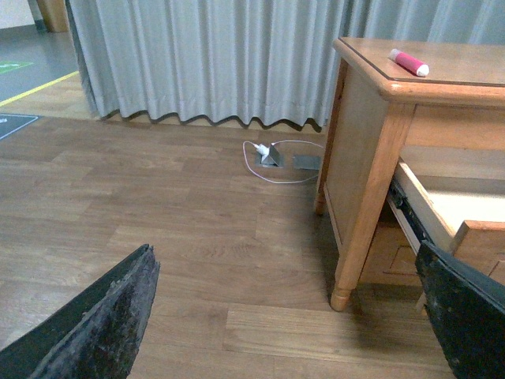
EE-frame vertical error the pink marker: Up: 6 mm.
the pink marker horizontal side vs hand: Right.
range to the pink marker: 413 mm.
